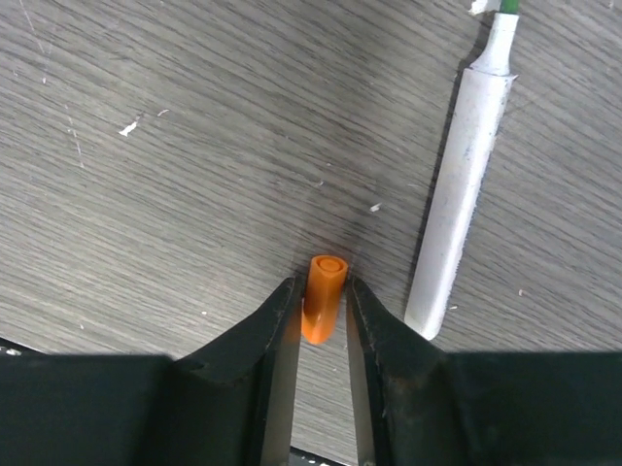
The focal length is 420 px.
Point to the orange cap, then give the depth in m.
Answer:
(323, 298), 0.138 m

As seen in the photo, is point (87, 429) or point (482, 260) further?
point (482, 260)

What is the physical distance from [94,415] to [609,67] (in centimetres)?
13.2

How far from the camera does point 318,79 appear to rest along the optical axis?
11.5 cm

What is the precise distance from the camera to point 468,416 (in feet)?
0.10

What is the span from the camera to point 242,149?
128mm

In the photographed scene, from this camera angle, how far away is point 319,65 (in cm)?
11.4

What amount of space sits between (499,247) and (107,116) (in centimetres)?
12.8

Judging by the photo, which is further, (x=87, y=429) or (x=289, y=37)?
(x=289, y=37)

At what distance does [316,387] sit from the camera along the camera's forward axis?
0.18 metres

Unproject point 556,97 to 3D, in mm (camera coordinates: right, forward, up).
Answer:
(67, 111, 37)

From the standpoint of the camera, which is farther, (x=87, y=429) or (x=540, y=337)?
(x=540, y=337)

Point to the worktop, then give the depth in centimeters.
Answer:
[118,146], 13.1 centimeters

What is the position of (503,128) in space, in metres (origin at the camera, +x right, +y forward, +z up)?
(0.055, 0.116, 0.030)

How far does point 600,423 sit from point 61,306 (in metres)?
0.18

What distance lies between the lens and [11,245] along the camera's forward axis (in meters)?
0.15

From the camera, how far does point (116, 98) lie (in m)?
0.12

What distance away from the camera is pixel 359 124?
12.0cm

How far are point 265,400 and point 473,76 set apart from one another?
90 millimetres
